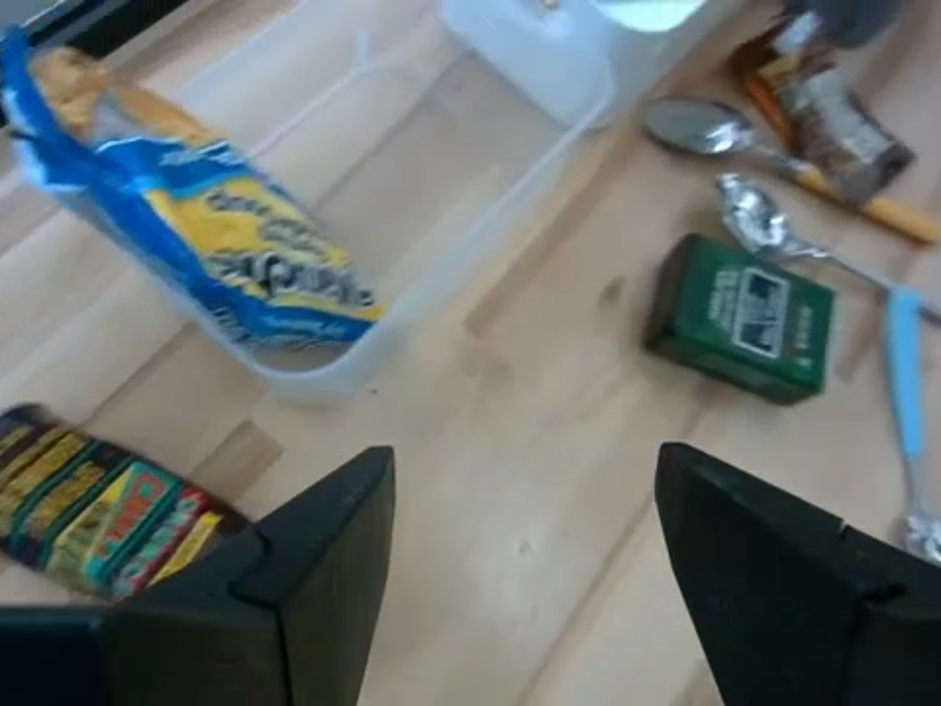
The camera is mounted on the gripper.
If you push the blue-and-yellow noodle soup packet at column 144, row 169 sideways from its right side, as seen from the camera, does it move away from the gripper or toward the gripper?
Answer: away from the gripper
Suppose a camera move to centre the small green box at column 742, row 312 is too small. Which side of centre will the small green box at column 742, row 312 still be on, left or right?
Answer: right
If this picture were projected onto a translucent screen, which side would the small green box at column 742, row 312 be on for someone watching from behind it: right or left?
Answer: left
